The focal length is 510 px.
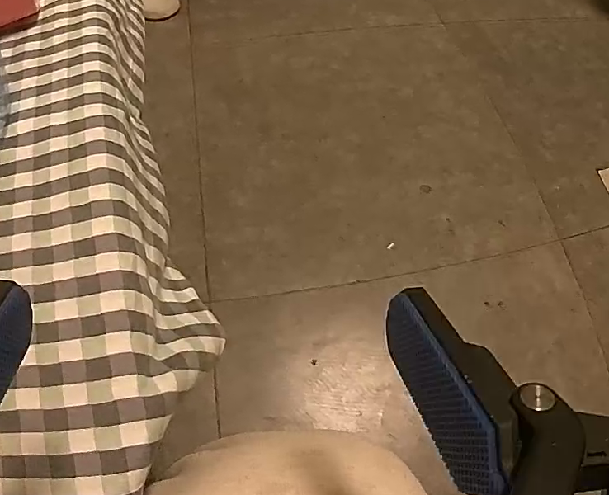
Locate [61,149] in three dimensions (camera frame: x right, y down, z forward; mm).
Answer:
(-123, -47, 235)

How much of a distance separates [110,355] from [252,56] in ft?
3.093

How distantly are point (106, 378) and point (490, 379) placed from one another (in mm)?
146

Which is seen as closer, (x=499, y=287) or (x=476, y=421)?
(x=476, y=421)

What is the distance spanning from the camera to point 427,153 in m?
0.904

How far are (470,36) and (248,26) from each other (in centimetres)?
52.7

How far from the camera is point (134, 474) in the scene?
16.8 cm

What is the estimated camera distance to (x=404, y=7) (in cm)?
113.1

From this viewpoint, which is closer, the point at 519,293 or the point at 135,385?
the point at 135,385

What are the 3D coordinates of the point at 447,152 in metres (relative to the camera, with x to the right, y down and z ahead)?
(0.268, -0.166, 0.909)

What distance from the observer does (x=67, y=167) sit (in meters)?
0.229

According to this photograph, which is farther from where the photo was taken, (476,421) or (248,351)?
(248,351)

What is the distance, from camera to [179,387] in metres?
0.200

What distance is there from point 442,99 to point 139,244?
2.891 ft

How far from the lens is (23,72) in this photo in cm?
26.4

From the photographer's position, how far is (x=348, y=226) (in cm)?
82.3

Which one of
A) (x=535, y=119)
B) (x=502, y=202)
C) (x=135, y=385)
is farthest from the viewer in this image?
(x=535, y=119)

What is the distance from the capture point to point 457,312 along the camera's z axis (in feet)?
2.478

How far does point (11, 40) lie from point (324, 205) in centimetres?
61.2

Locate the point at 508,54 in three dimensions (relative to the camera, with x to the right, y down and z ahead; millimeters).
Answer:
(493, -420, 1063)

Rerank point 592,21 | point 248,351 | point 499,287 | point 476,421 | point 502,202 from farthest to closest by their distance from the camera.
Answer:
point 592,21, point 502,202, point 499,287, point 248,351, point 476,421

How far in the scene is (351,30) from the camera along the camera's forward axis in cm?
107.3

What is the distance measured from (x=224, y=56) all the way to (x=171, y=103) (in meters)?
0.171
